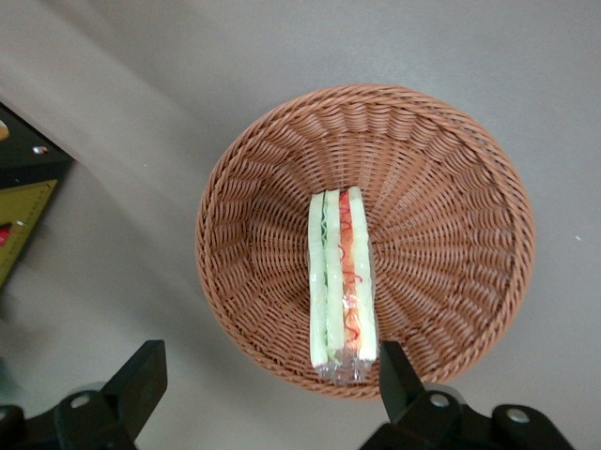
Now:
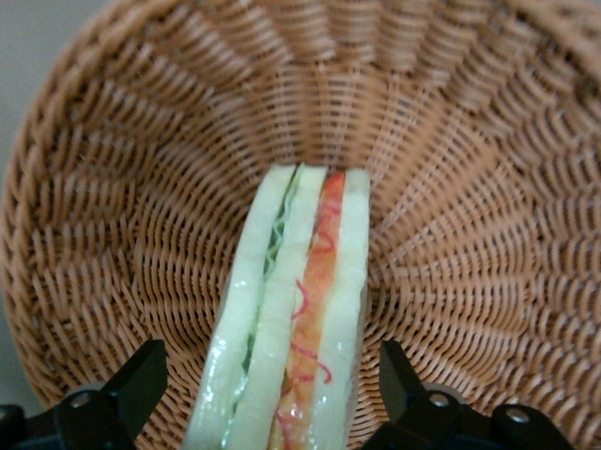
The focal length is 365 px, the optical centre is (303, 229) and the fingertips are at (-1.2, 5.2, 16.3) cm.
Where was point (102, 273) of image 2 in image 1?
[240, 271]
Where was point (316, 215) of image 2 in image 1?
[339, 213]
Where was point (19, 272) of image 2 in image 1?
[210, 276]
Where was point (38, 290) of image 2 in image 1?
[218, 284]
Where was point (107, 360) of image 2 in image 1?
[254, 314]
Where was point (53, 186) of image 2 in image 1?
[215, 233]
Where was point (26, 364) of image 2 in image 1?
[221, 321]
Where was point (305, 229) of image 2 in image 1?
[336, 221]
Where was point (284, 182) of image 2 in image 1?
[320, 202]
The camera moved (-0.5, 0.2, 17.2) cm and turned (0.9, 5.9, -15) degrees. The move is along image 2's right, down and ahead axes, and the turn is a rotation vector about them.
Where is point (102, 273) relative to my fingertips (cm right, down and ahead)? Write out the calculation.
In image 1: (240, 271)
Lens distortion: small
With the camera's turn undone = (240, 271) rotated by (-0.9, -5.9, 15) degrees = (191, 255)
Parallax in x = 191 − 102 = 89 px
Pixels from centre = 191 − 303 = -112 px
Depth = (focal length × move right − pixels from centre × move ahead) ÷ parallax = (365 × (-0.5) − (-112) × 17.2) ÷ 89 = (-182.5 − (-1926.4)) ÷ 89 = 1743.9 ÷ 89 = 19.6 cm
Right of the camera = (x − centre x) × depth ÷ focal length = (102 − 303) × 19.6 ÷ 365 = -10.8 cm
Down from the camera = (y − centre y) × depth ÷ focal length = (273 − 229) × 19.6 ÷ 365 = 2.4 cm
Offset = (right, down, depth) − fingertips = (-10.8, 2.4, 19.6) − (-1.2, 5.2, 16.3) = (-9.6, -2.8, 3.3) cm
If I closed now, would that point be between the fingertips? no
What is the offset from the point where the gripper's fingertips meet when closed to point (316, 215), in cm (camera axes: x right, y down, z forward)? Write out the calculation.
In image 1: (339, 213)
Lens distortion: small, but the shift is too small to rely on once the turn is undone
Estimated depth ≈ 14.8 cm
Right of the camera = (x − centre x) × depth ÷ focal length = (316 − 303) × 14.8 ÷ 365 = 0.5 cm
Down from the camera = (y − centre y) × depth ÷ focal length = (215 − 229) × 14.8 ÷ 365 = -0.6 cm
Offset = (right, down, depth) − fingertips = (0.5, -0.6, 14.8) − (-1.2, 5.2, 16.3) = (1.7, -5.8, -1.5) cm
If I closed now, would that point be between the fingertips? no
